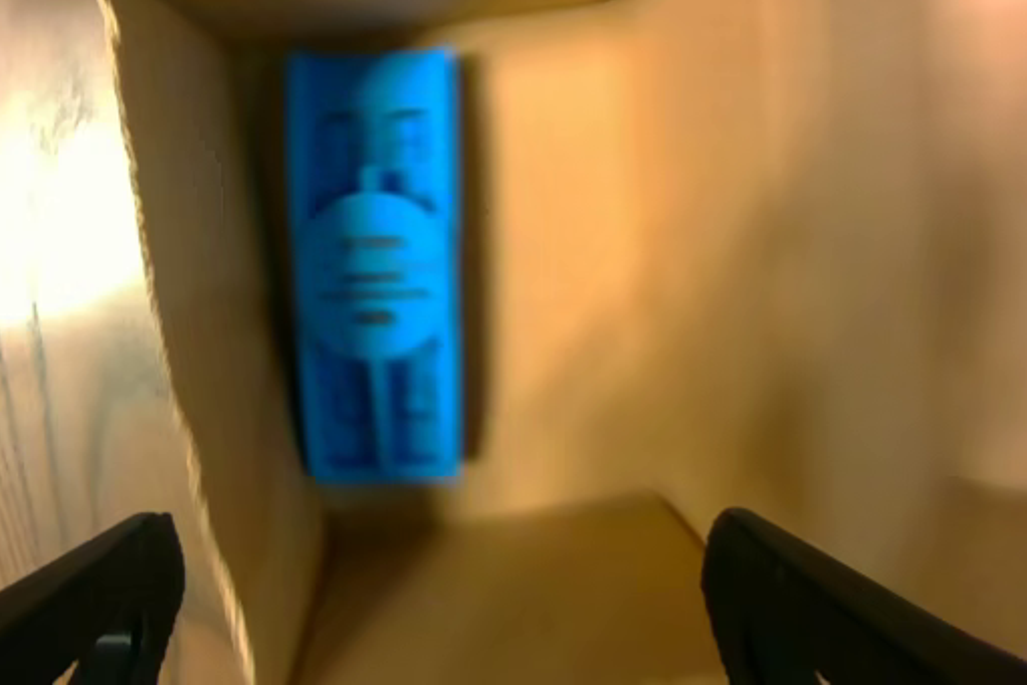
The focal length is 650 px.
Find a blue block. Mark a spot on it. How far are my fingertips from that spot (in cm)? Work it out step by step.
Where the fingertips would meet: at (436, 560), depth: about 9.5 cm
Blue block: at (378, 264), depth: about 20.7 cm
Ahead = object depth - fingertip depth = 20.7 - 9.5 = 11.2 cm
Right of the fingertips: about -1.9 cm
Down from the fingertips: about -5.3 cm
Distance = sqrt(ahead^2 + right^2 + down^2) = sqrt(11.2^2 + (-1.9)^2 + (-5.3)^2) = 12.5 cm
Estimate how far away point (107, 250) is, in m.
0.23
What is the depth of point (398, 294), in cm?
20.8
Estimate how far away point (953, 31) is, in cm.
20.7
